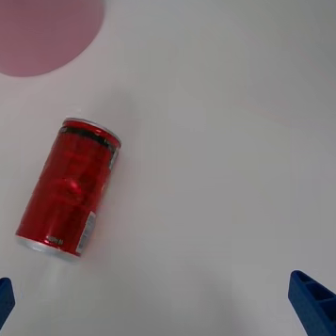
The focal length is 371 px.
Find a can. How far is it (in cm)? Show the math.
Location: (69, 188)
Endpoints: (46, 249), (98, 127)
Size in the image = sqrt((98 - 46)^2 + (249 - 127)^2) = 133 px
Real size ≈ 10.2 cm
Distance from the camera = focal length * real size / size in the image = 371 * 10.2 / 133 = 28.5 cm
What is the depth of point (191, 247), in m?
0.28
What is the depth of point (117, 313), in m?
0.28
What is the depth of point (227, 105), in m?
0.32
